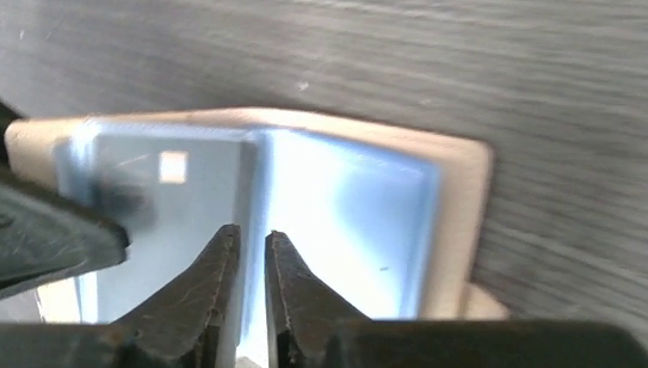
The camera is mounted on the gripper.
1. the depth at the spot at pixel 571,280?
13.8 cm
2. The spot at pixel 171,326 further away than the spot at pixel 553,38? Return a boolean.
false
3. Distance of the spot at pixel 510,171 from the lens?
14.2 cm
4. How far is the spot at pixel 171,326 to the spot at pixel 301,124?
10.9 cm
